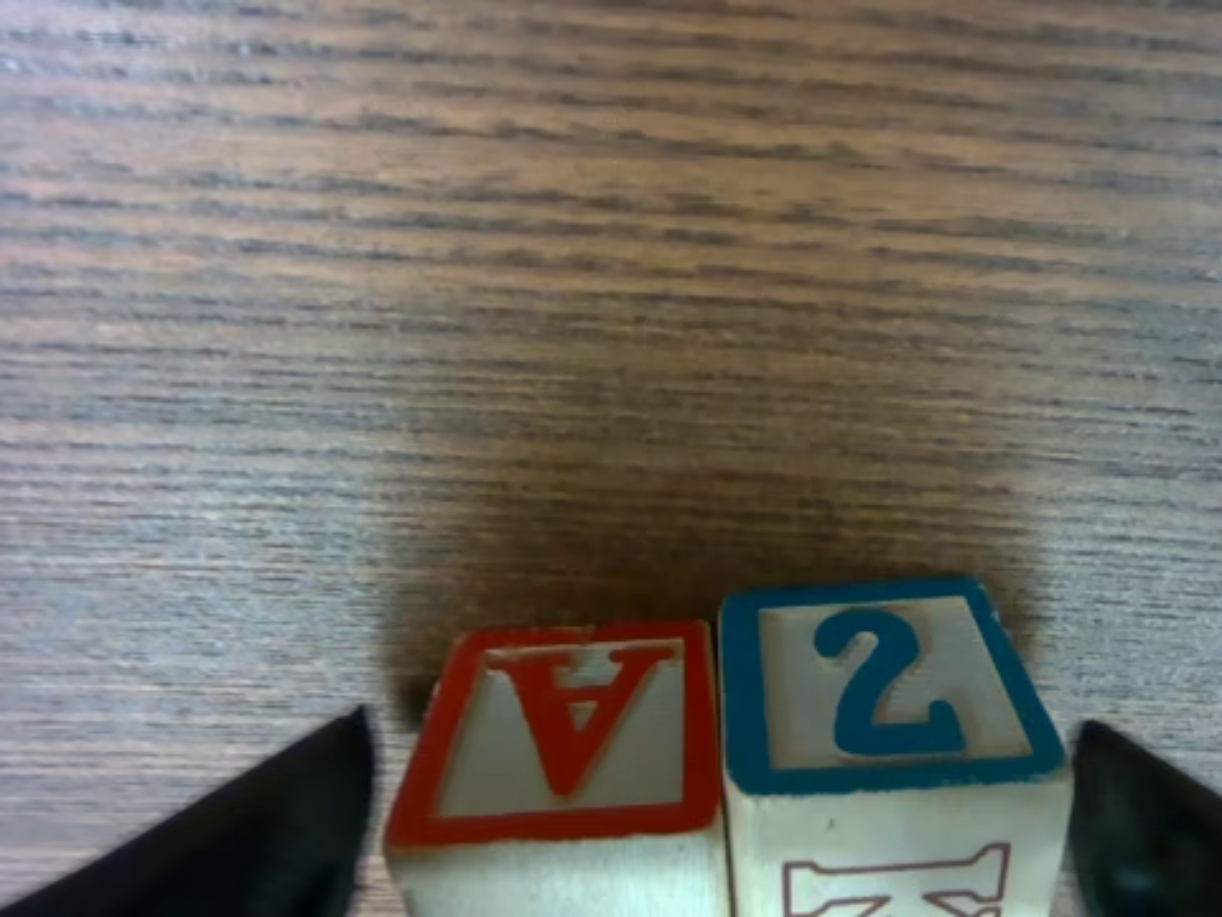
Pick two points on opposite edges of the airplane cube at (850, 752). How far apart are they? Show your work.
True span ≈ 3.0 cm
Edge pixels: (726, 758), (1059, 744)
Span in the image = sqrt((1059 - 726)^2 + (758 - 744)^2) = 333 px
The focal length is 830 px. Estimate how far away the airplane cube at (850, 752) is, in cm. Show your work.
Depth = focal length * true span / span in the image = 830 * 3.0 / 333 = 7.5 cm
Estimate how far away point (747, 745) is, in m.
0.074
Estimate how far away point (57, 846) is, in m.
0.111
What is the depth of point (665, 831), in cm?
6.9
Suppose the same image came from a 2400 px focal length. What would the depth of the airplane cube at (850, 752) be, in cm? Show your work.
Depth = focal length * true span / span in the image = 2400 * 3.0 / 333 = 21.6 cm
